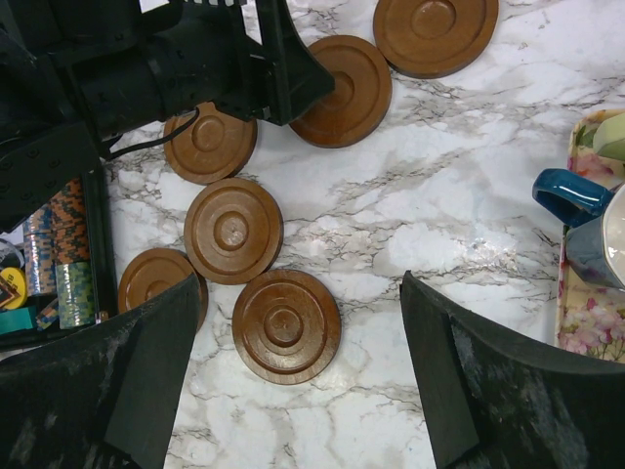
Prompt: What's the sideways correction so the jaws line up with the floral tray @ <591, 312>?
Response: Right by 226 mm

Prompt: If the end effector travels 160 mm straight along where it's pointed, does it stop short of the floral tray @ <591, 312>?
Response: No

